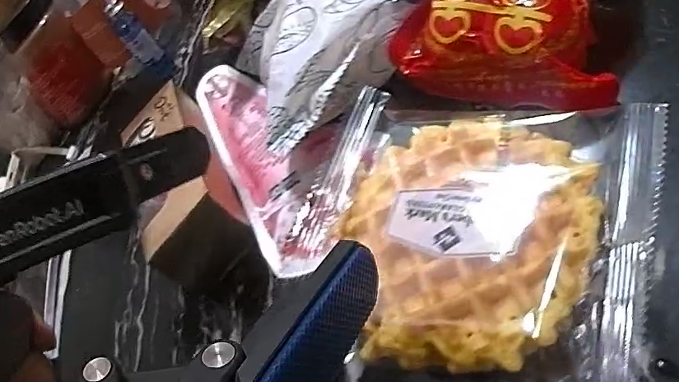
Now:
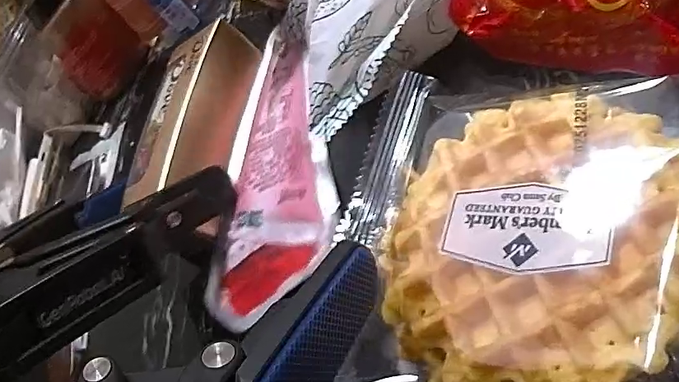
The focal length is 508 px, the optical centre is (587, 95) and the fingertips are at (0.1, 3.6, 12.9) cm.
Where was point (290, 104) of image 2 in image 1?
[250, 126]
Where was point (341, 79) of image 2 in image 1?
[296, 105]
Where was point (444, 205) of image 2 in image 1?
[389, 199]
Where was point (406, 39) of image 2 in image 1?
[351, 76]
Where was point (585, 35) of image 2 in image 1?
[500, 74]
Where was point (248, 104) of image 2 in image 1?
[212, 127]
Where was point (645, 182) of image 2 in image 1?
[550, 194]
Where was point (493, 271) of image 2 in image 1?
[424, 254]
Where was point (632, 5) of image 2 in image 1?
[535, 49]
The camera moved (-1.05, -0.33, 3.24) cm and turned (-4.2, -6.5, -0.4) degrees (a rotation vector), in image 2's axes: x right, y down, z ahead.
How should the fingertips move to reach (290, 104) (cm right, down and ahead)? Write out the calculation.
In image 1: (250, 126)
Lens distortion: too large to triangulate
Depth ≈ 18.7 cm
Right of the camera ≈ -12.4 cm
Down from the camera ≈ 0.4 cm
From the fingertips = (right, down, depth) - fingertips = (-12.4, 0.4, 18.7) - (0.1, 3.6, 12.9) = (-12.5, -3.2, 5.8) cm
Between the fingers? no
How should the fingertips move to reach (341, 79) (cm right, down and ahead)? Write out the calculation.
In image 1: (296, 105)
Lens distortion: too large to triangulate
Depth ≈ 15.7 cm
Right of the camera ≈ -8.3 cm
Down from the camera ≈ -0.5 cm
From the fingertips = (right, down, depth) - fingertips = (-8.3, -0.5, 15.7) - (0.1, 3.6, 12.9) = (-8.4, -4.1, 2.8) cm
Between the fingers? no
